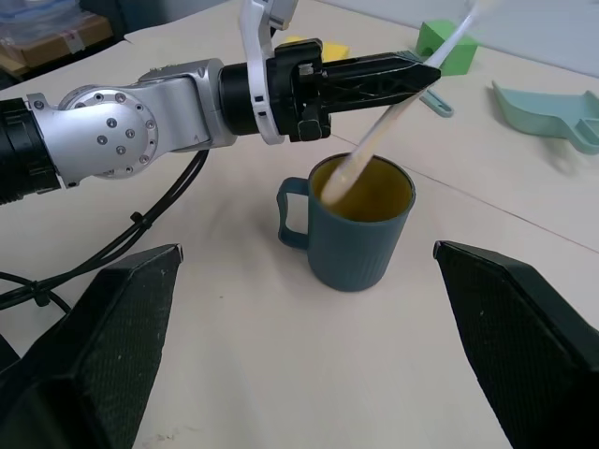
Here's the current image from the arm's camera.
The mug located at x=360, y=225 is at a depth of twenty-five centimetres.
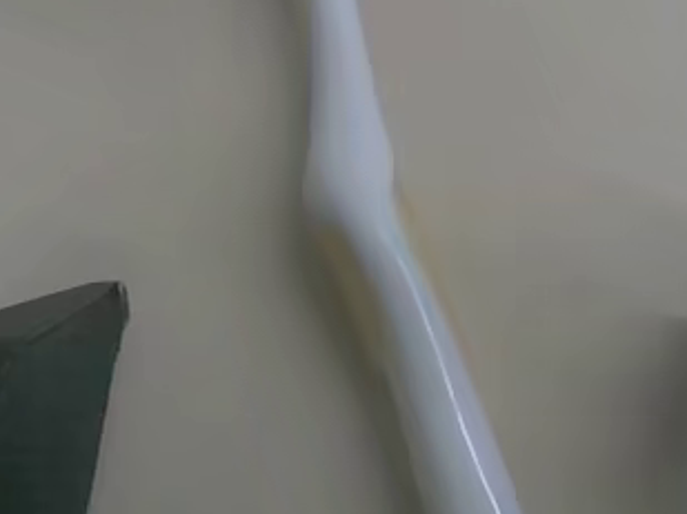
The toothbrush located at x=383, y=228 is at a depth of ten centimetres.
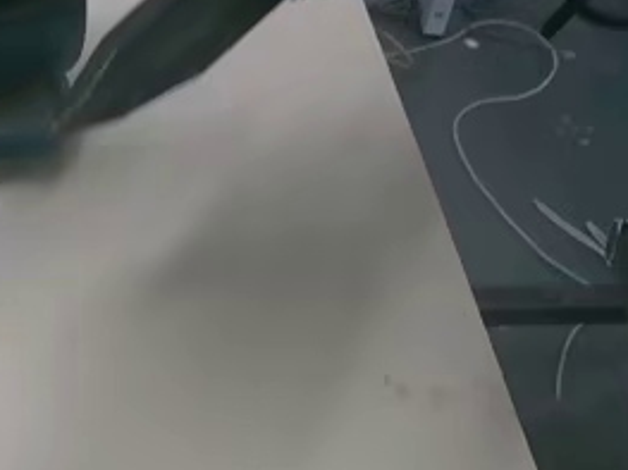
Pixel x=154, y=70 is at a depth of twenty-five centimetres.
